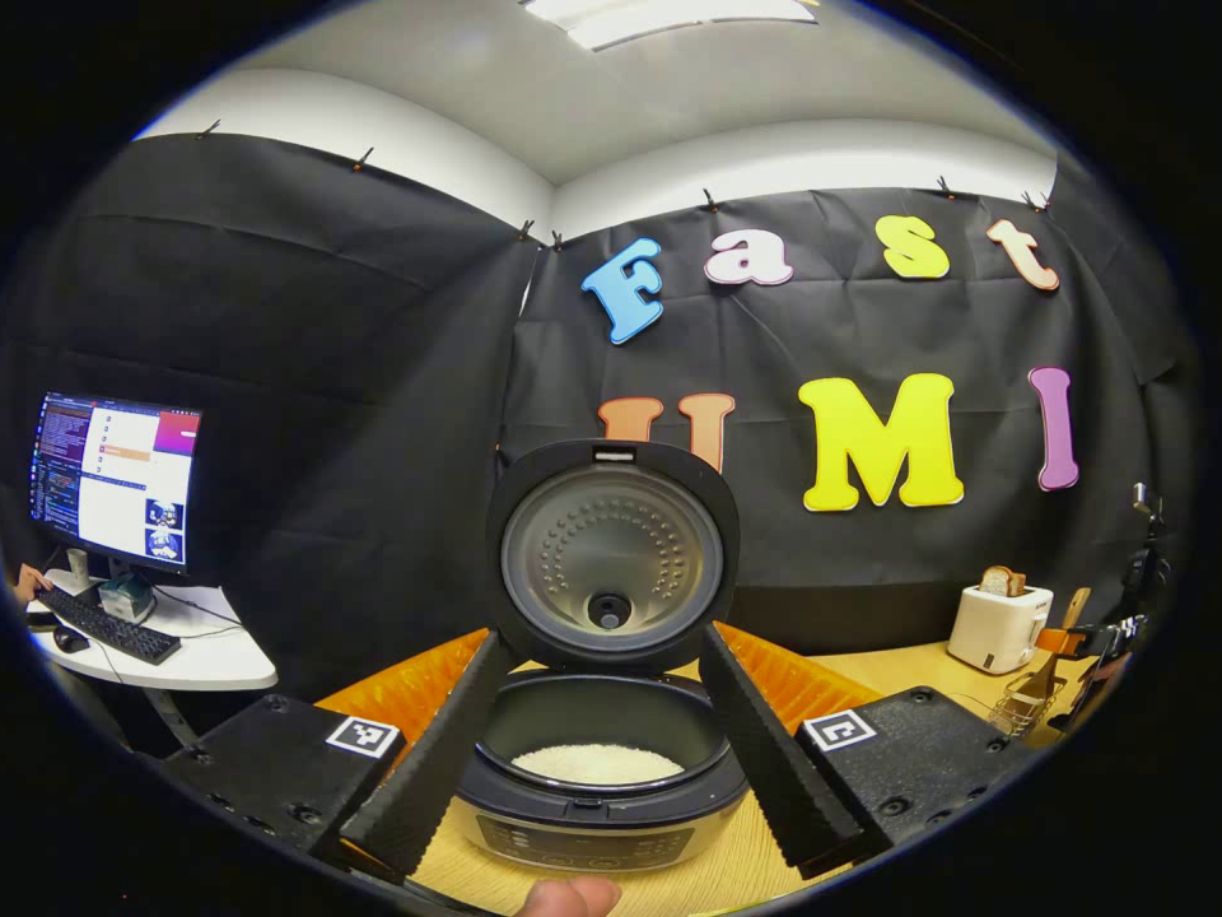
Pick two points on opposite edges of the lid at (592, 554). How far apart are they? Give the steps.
Real size ≈ 20.9 cm
Edges: (492, 552), (734, 557)
Apparent size = √((734 - 492)² + (557 - 552)²) = 242 px
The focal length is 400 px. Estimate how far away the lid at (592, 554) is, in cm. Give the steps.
Distance = focal length × real size / apparent size = 400 × 20.9 / 242 = 34.5 cm
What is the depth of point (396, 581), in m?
0.811
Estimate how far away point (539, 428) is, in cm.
103.2
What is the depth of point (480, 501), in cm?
100.7
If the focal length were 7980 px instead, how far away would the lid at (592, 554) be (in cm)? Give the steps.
Distance = focal length × real size / apparent size = 7980 × 20.9 / 242 = 689.2 cm
